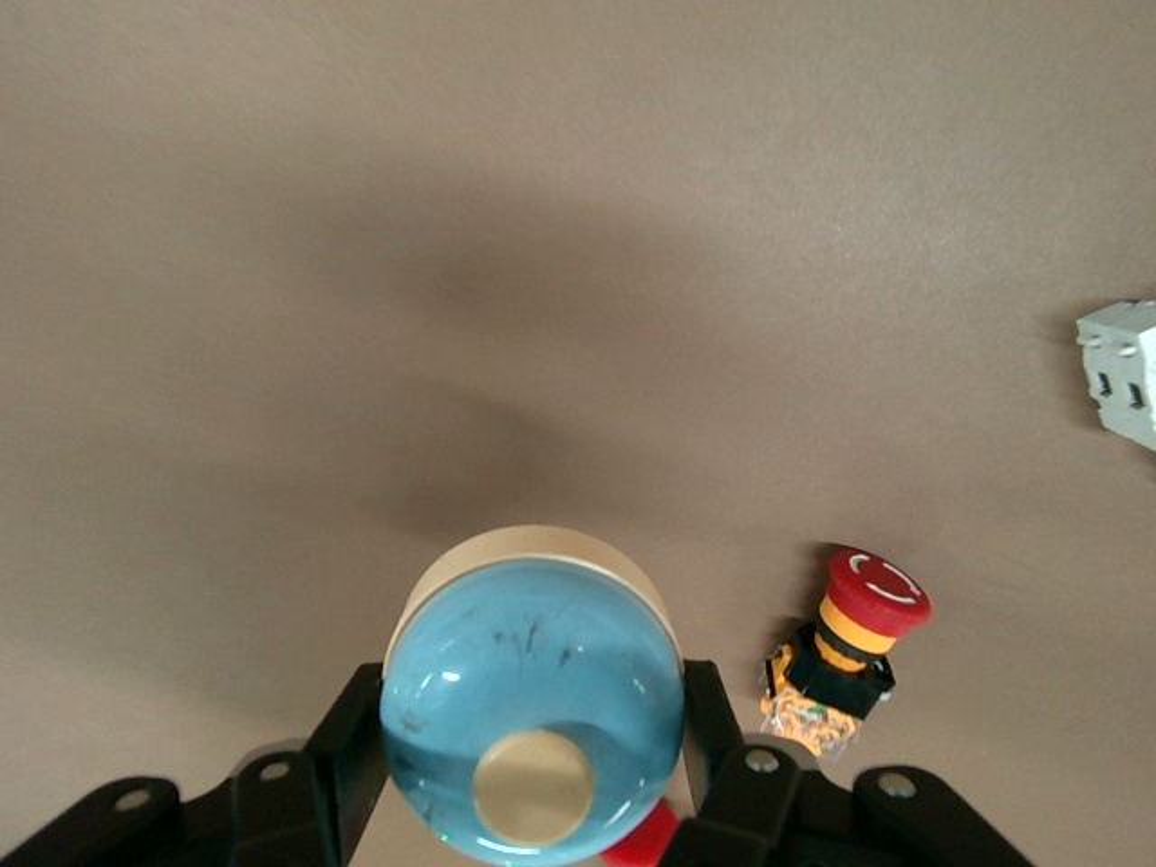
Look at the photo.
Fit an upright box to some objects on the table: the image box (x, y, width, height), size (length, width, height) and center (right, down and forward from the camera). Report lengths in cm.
1. red object: [825, 549, 107, 89], [3.4, 1.8, 3.2], [10.8, 5.6, 25.5] cm

